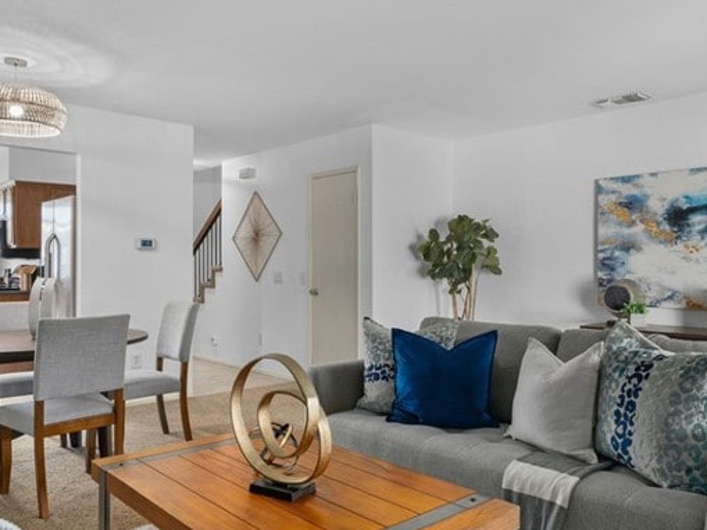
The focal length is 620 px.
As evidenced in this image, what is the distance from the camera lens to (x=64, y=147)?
4.86 metres

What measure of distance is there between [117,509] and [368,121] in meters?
3.62

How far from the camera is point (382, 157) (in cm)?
547

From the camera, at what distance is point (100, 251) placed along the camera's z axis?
197 inches

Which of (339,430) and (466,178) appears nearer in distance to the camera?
(339,430)

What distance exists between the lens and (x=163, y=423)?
4.12 metres

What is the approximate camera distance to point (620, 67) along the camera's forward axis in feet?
12.5

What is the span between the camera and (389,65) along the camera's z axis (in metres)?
3.86

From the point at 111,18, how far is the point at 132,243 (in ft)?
7.75

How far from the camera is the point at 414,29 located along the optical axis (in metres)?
3.28

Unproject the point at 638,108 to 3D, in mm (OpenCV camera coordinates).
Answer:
(2211, -1209, 4685)

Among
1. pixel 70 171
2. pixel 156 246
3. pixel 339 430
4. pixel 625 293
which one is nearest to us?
pixel 339 430

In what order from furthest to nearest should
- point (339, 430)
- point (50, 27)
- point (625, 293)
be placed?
point (625, 293)
point (50, 27)
point (339, 430)

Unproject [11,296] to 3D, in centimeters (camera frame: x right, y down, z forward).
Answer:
(-376, 35, 696)

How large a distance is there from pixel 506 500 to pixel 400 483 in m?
0.48

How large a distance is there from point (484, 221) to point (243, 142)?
8.18ft

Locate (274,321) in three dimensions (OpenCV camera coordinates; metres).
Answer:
(-0.82, 0.59, 6.51)

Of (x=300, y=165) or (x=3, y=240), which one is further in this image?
(x=3, y=240)

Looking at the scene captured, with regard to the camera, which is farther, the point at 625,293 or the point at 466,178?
the point at 466,178

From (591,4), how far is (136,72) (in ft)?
9.05

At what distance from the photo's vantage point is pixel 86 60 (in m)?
3.78

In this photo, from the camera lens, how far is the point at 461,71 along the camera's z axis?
394 cm

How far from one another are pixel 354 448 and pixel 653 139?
346cm
